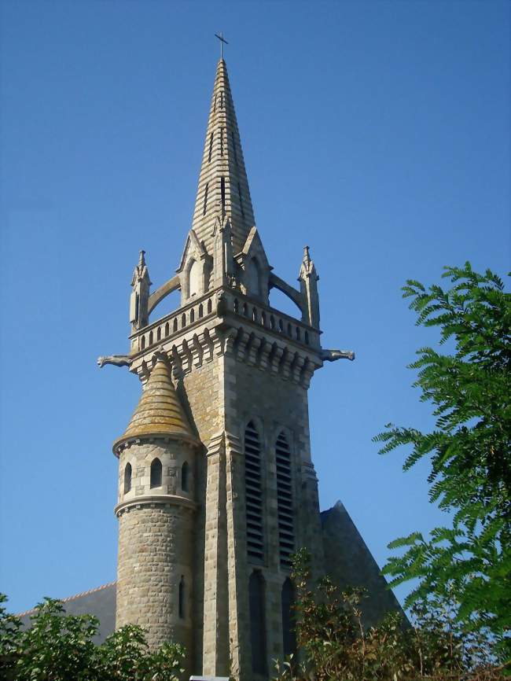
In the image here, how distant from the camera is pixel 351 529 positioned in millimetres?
31547

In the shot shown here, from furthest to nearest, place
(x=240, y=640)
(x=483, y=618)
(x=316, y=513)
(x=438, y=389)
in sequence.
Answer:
(x=316, y=513), (x=240, y=640), (x=438, y=389), (x=483, y=618)

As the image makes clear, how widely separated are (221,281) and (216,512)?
7615mm

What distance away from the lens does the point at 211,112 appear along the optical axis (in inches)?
1513

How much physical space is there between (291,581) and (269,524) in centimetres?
174

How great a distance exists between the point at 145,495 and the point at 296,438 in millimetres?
5946

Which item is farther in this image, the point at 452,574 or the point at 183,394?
the point at 183,394

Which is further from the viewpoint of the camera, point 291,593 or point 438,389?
point 291,593

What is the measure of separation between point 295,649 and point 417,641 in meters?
6.59

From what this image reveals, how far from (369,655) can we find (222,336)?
40.7ft

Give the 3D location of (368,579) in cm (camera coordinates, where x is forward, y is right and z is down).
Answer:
(3069, 356, 753)

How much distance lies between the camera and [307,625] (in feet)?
75.4

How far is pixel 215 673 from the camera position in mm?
24562

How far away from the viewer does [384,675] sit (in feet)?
66.5

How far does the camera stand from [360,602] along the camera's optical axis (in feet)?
92.3

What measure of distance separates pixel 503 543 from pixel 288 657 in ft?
40.4

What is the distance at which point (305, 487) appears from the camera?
1195 inches

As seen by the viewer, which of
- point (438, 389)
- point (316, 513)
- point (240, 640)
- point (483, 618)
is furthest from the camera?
point (316, 513)

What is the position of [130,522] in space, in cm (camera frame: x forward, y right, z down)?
(2727, -350, 511)

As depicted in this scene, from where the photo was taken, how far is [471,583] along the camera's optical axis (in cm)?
1105

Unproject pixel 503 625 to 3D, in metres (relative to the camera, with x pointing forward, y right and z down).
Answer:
(10.67, 2.72, 3.13)

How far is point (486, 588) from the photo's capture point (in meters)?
10.7

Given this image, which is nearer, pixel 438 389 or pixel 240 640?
pixel 438 389
